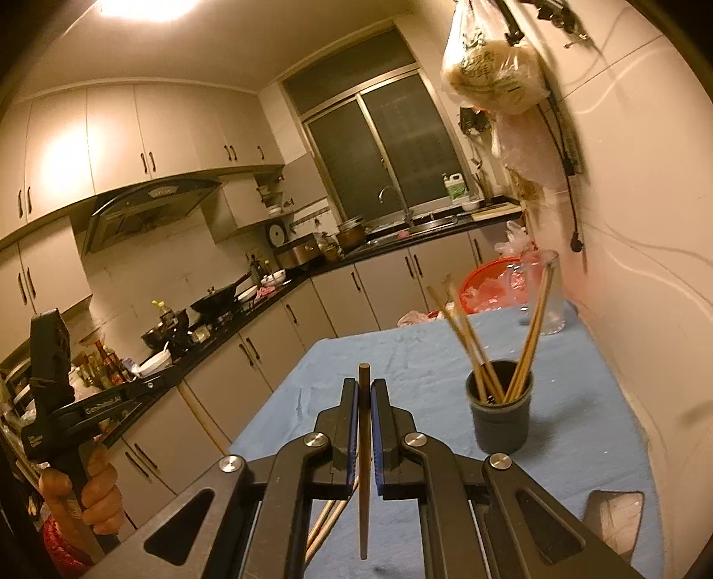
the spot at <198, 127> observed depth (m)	1.3
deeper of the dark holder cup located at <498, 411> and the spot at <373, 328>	spot at <373, 328>
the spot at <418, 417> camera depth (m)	0.4
